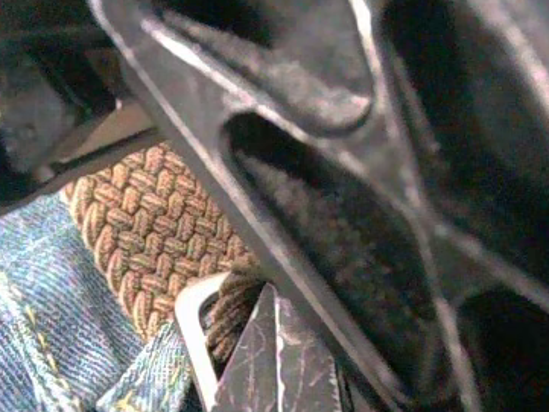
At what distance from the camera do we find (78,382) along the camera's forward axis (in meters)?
0.095

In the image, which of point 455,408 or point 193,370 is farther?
point 193,370

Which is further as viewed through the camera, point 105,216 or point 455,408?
point 105,216

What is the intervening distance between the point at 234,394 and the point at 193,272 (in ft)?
0.111

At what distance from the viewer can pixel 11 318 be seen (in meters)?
0.099

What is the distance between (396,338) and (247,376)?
0.023m

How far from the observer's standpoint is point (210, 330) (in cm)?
9.0

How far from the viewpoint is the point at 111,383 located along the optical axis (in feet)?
0.315

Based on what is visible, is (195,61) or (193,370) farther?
(193,370)

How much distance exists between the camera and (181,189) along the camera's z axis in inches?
4.03

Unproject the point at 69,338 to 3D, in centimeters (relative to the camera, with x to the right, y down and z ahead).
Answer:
(-3.4, 2.2, 9.8)

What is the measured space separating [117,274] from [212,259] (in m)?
0.016

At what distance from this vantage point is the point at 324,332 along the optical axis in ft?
0.174

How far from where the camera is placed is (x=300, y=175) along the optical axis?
0.169ft

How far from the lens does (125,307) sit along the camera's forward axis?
100mm

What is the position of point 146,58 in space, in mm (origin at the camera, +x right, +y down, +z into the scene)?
(-11, -12, 50)

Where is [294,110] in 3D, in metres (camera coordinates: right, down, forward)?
(0.002, -0.008, 0.049)

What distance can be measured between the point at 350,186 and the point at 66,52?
2.7 centimetres

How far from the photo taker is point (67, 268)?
0.343 ft
